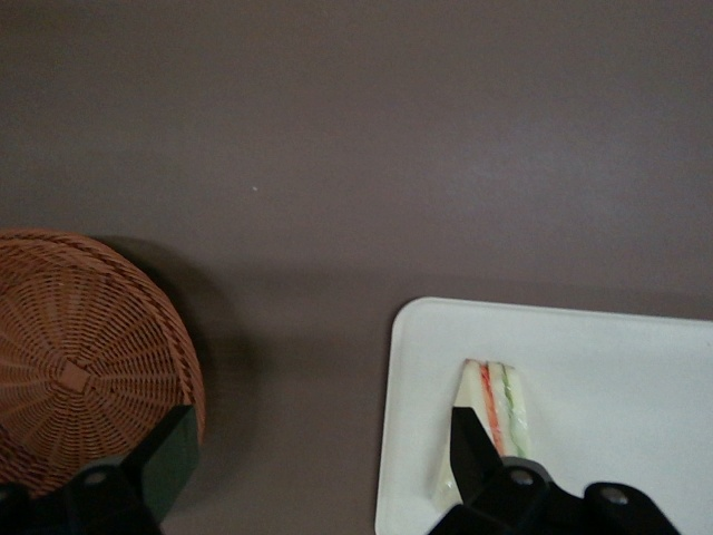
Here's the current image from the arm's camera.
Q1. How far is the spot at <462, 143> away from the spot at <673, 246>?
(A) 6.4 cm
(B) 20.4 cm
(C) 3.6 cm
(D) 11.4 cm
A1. B

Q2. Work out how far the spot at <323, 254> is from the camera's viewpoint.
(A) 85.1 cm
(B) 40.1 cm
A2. B

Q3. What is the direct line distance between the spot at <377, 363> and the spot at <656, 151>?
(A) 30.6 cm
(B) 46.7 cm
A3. A

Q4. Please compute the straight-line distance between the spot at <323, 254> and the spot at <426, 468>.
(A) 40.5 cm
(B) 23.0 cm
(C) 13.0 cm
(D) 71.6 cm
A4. B

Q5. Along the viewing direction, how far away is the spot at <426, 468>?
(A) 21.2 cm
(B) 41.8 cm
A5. B

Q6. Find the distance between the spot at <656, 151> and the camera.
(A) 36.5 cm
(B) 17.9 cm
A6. A

